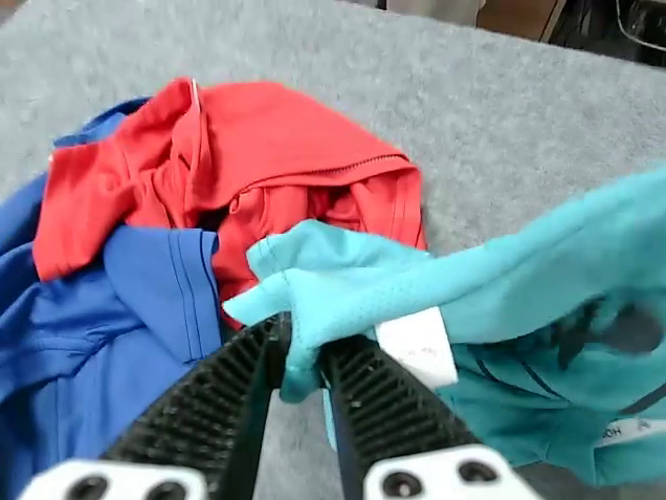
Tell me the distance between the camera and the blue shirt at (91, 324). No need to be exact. ~0.31 metres
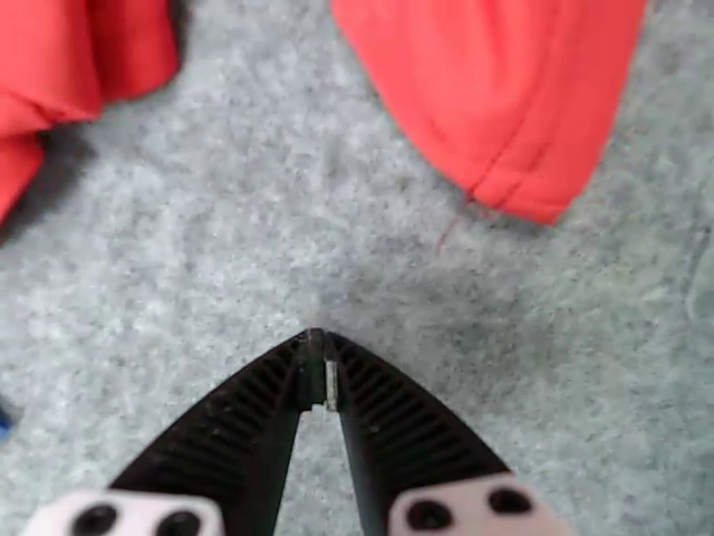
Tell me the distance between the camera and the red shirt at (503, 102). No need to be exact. ~0.08 metres
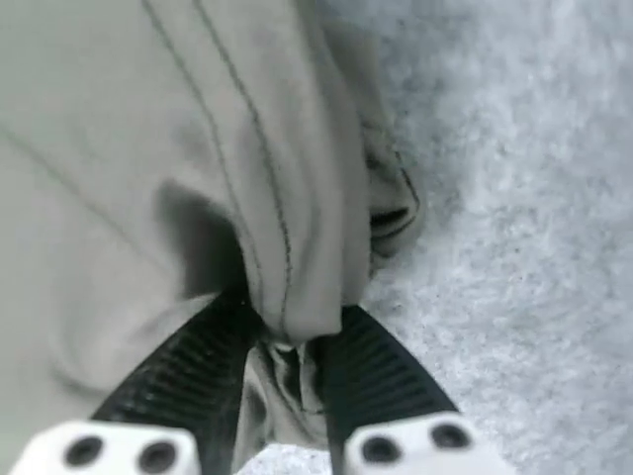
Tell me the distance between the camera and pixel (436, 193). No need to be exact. ~0.11 metres
